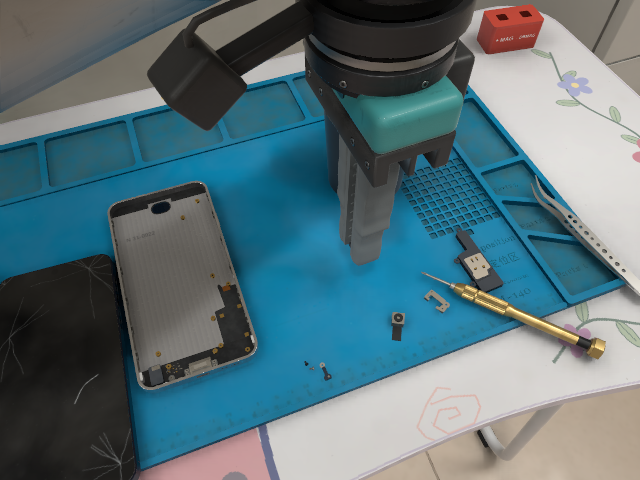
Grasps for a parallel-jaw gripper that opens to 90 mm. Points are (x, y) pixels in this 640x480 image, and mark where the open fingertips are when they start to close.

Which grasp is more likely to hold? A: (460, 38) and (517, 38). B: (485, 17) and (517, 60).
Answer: B

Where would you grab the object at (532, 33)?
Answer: [[475, 25], [539, 48]]

